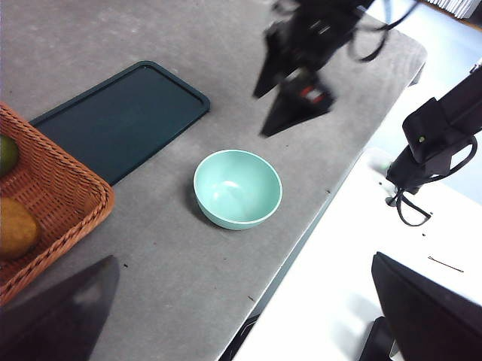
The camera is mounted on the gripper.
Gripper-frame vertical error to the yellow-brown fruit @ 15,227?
It's 0.103 m down.
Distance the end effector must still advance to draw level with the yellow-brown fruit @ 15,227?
Roughly 0.219 m ahead of the tips.
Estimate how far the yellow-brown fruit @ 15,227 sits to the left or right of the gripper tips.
0.247 m left, approximately.
